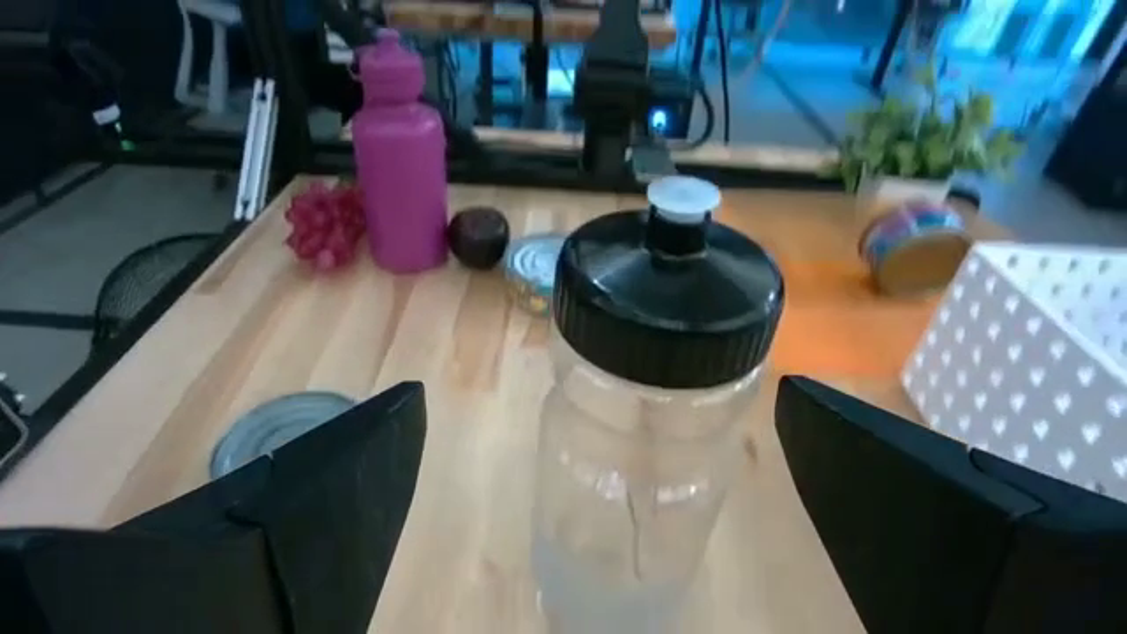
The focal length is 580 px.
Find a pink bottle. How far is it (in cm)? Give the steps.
Position in the image: (397, 124)
Opposite edges: (355, 152), (444, 149)
Apparent size = sqrt((444 - 355)**2 + (152 - 149)**2) = 89 px
Physical size ~ 7.1 cm
Depth = focal length * physical size / apparent size = 580 * 7.1 / 89 = 46.3 cm
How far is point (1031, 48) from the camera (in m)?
4.135
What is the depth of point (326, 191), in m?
0.529
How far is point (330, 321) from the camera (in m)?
0.455
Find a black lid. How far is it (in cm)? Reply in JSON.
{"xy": [666, 307], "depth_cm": 14.7}
